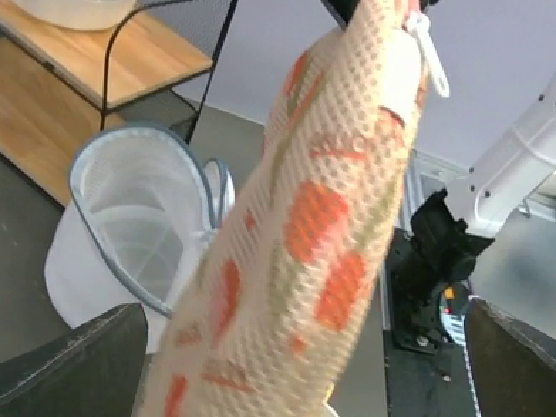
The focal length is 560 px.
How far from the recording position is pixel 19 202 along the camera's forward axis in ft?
1.97

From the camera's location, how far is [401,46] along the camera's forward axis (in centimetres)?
17.2

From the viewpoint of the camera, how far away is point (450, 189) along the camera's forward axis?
62.1 cm

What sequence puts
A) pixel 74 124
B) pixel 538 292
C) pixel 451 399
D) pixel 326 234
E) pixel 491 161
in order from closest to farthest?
pixel 326 234
pixel 491 161
pixel 451 399
pixel 74 124
pixel 538 292

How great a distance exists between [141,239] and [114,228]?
0.03m

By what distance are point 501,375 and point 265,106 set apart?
805 mm

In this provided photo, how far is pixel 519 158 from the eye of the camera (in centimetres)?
55.0

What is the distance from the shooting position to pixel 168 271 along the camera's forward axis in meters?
0.58

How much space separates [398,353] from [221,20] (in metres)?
0.42

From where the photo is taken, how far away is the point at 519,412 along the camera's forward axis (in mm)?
106

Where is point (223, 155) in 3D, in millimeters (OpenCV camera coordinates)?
(-74, -71, 775)

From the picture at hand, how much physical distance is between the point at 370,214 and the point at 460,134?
0.85 metres

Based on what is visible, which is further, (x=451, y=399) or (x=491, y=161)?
(x=451, y=399)

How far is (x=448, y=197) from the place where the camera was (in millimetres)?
621

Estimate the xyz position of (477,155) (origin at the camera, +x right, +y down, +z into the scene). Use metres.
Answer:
(0.351, -0.092, 0.971)

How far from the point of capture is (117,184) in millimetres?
558

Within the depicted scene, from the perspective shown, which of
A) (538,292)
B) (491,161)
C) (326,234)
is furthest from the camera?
(538,292)

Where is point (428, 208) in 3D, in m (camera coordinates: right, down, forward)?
(0.176, 0.000, 0.643)

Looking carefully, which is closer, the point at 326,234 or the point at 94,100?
the point at 326,234

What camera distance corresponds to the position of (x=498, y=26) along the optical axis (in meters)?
0.81

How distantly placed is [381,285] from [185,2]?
16.09 inches

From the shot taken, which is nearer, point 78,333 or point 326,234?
point 78,333

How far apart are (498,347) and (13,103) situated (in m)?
0.68
